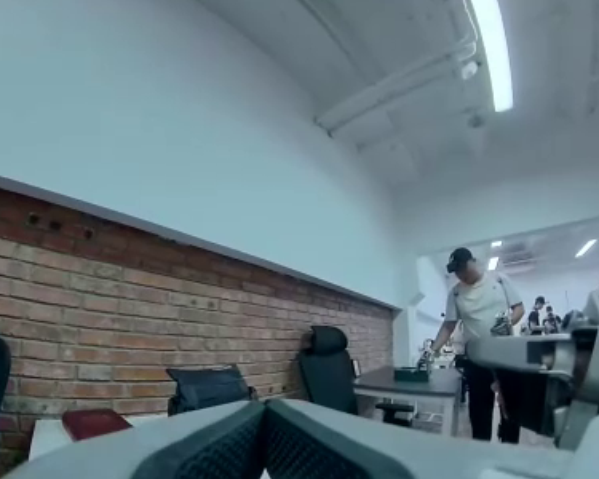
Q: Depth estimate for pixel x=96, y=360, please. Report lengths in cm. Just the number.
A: 54.7
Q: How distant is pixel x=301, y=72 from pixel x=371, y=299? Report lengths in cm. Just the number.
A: 204.3
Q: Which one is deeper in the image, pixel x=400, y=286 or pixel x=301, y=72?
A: pixel x=400, y=286
